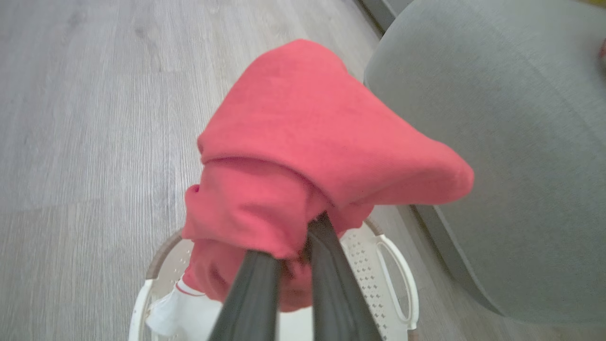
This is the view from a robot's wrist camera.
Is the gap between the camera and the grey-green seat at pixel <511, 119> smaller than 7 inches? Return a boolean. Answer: False
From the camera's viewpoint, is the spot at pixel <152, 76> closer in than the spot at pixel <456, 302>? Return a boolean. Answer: False
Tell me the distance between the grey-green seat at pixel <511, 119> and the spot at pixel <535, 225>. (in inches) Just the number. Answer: 5.4
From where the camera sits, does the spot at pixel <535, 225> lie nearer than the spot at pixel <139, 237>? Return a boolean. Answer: True
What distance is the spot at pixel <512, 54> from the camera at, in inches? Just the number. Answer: 11.5
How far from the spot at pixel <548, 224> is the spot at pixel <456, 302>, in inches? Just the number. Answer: 11.1
